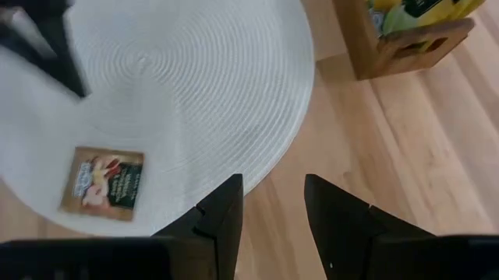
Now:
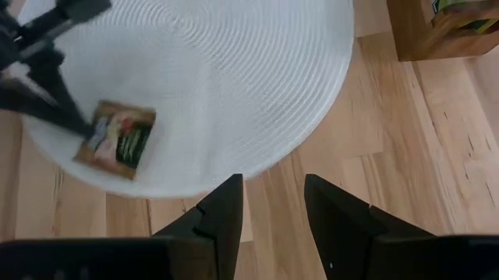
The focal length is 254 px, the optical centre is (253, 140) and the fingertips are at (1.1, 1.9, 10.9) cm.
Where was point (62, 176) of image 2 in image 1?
[47, 226]
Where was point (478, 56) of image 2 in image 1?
[427, 68]
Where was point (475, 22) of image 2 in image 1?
[416, 44]
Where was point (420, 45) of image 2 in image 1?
[373, 65]
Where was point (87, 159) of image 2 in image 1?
[75, 208]
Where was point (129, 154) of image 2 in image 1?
[123, 197]
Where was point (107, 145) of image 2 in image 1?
[96, 190]
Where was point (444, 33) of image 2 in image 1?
[391, 55]
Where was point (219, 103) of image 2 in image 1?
[195, 135]
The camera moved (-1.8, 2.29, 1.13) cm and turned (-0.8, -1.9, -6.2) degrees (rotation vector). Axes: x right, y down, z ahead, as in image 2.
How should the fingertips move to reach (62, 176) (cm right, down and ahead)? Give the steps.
Match in image 1: (47, 226)
Lens distortion: small
Without the rotation = (47, 226) rotated by (0.8, 1.9, 6.2) degrees = (54, 198)
Shift in y = 198 - 176 = 22 px
Pixels from centre = 198 - 140 = 58 px
Depth = (focal length * move down - pixels from centre * move ahead) / shift = (254 * 2.29 - 58 * 1.13) / 22 = (581.66 - 65.54) / 22 = 516.12 / 22 = 23.5 cm
Right of the camera ≈ -17.9 cm
Down from the camera ≈ 3.4 cm
Offset = (right, down, depth) - fingertips = (-17.9, 3.4, 23.5) - (1.1, 1.9, 10.9) = (-19.0, 1.5, 12.6) cm
Between the fingers? no
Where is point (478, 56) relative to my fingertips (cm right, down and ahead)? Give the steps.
Match in image 1: (427, 68)
Lens distortion: small
Without the rotation = (427, 68) rotated by (0.8, 1.9, 6.2) degrees = (448, 83)
Shift in x = 448 - 478 = -30 px
Pixels from centre = 448 - 253 = 195 px
Depth = (focal length * move right - pixels from centre * move ahead) / shift = (254 * (-1.8) - 195 * 1.13) / (-30) = (-457.2 - 220.35) / (-30) = -677.55 / (-30) = 22.6 cm
Right of the camera ≈ 20.2 cm
Down from the camera ≈ -7.6 cm
Offset = (right, down, depth) - fingertips = (20.2, -7.6, 22.6) - (1.1, 1.9, 10.9) = (19.1, -9.5, 11.7) cm
Between the fingers? no
